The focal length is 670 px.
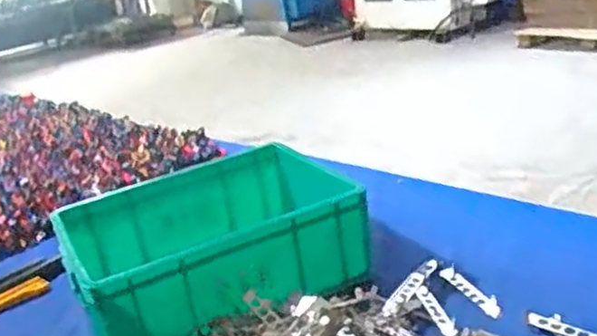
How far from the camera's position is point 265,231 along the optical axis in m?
0.890

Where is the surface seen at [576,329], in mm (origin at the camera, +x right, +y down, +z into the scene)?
(325, 189, 788)

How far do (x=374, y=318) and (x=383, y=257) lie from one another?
0.184 meters

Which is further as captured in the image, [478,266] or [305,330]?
[478,266]

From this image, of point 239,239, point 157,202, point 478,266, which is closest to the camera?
point 239,239

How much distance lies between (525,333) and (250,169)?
0.559 m

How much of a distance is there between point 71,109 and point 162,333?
5.720 feet

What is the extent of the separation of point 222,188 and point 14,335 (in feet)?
1.365

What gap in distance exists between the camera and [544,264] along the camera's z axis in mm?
1017

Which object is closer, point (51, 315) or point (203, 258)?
point (203, 258)

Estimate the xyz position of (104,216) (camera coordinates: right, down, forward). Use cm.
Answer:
(-31.6, 7.8, 106.8)

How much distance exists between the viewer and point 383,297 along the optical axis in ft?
3.055

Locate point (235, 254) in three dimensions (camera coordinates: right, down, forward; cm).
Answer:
(-8.3, 11.4, 87.5)

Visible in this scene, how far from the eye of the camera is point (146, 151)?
1.767 m

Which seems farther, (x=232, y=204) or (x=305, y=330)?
(x=232, y=204)

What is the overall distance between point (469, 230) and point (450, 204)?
0.446 ft

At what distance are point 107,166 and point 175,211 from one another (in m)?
0.637

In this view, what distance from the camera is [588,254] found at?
3.369 ft

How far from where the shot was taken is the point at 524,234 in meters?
1.128

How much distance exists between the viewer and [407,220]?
1.143 meters

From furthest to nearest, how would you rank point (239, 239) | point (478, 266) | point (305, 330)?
point (478, 266), point (239, 239), point (305, 330)

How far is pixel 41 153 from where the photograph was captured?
1931 mm

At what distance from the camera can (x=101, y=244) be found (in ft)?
3.535
